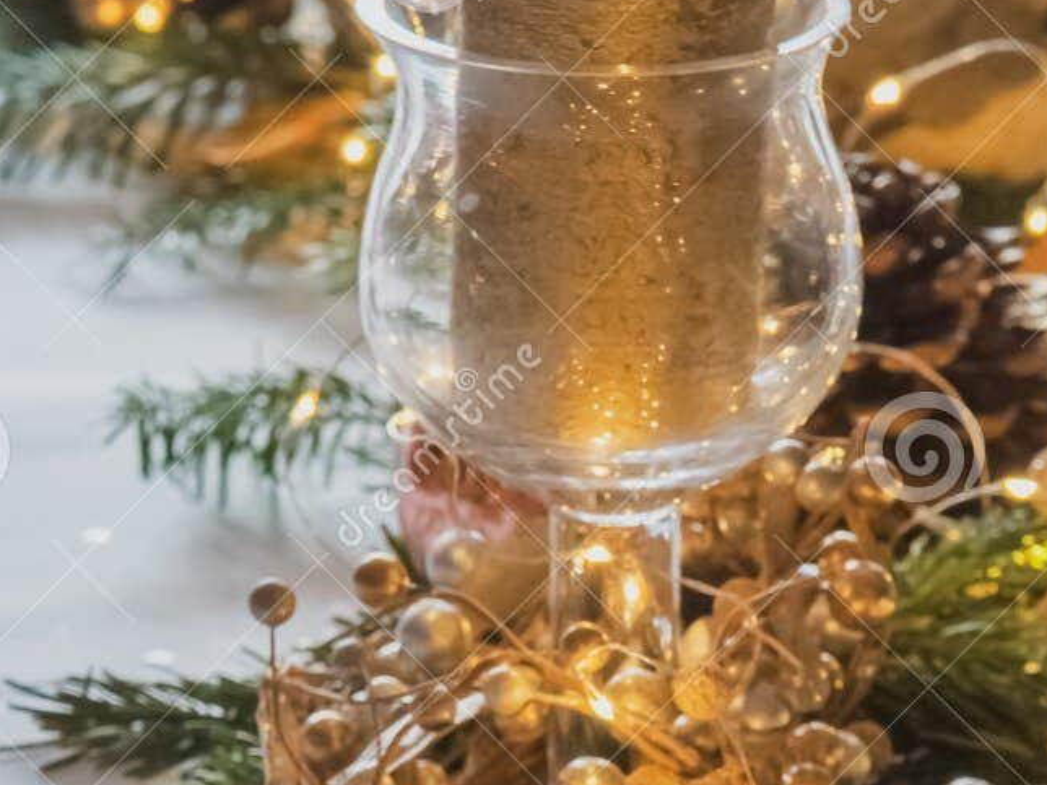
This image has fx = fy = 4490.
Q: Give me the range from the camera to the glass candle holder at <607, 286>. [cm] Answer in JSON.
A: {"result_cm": 84.9}
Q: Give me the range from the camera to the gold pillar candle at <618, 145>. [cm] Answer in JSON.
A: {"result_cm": 83.9}
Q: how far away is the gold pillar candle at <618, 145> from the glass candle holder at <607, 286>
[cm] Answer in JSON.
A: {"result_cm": 2.7}
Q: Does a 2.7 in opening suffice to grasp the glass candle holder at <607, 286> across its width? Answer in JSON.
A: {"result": false}
